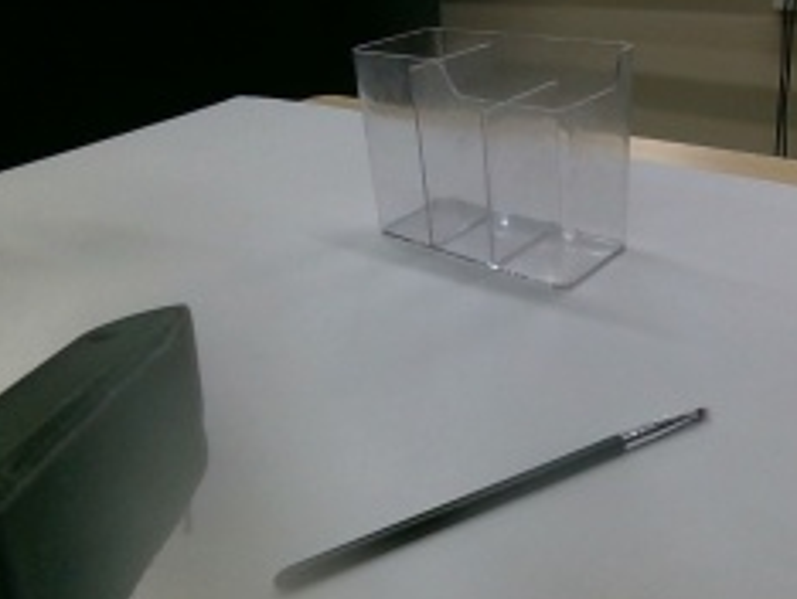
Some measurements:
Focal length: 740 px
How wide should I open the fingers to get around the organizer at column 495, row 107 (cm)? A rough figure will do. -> Roughly 13 centimeters.
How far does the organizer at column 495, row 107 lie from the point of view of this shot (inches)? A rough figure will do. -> About 12 inches from the camera.
